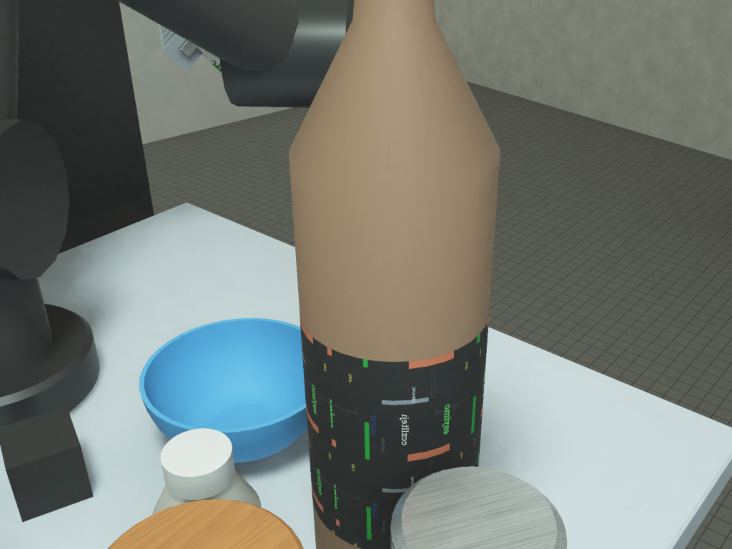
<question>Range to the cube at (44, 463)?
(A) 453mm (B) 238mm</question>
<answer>A</answer>
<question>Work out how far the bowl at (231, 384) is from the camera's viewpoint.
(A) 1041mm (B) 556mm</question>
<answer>B</answer>
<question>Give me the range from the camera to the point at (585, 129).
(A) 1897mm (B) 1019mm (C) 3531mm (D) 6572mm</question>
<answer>C</answer>
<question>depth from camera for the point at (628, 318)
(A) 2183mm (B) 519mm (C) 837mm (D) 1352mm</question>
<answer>A</answer>
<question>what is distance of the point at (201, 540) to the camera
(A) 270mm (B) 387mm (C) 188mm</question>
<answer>A</answer>
